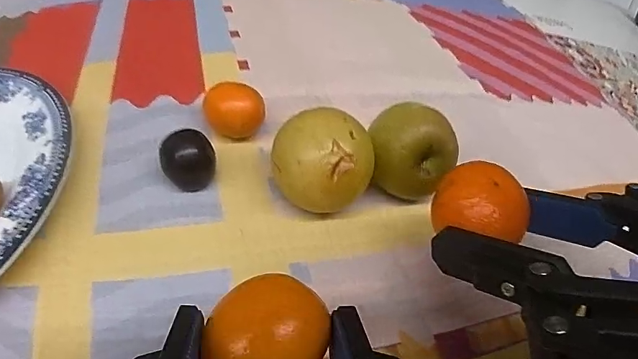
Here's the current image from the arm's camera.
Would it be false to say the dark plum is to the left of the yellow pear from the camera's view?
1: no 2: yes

1

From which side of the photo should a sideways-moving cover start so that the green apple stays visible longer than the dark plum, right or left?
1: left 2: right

1

